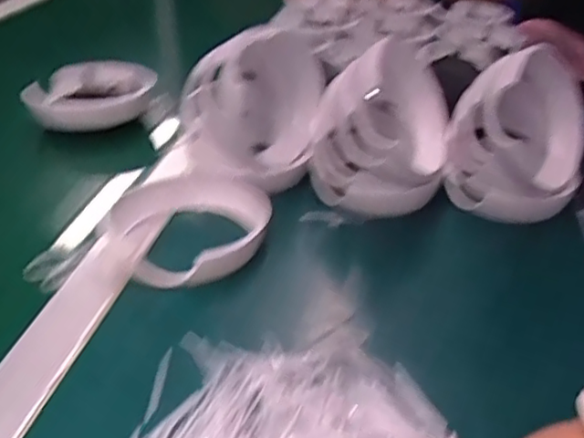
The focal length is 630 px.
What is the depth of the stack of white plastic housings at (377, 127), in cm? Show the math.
Edges: (387, 36), (386, 217)
True span ≈ 15.4 cm
Apparent span = √((387 - 386)² + (217 - 36)²) = 181 px
Distance = focal length × true span / apparent span = 630 × 15.4 / 181 = 53.6 cm
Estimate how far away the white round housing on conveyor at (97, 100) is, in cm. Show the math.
Edges: (20, 95), (157, 80)
True span ≈ 14.5 cm
Apparent span = √((157 - 20)² + (95 - 80)²) = 138 px
Distance = focal length × true span / apparent span = 630 × 14.5 / 138 = 66.2 cm
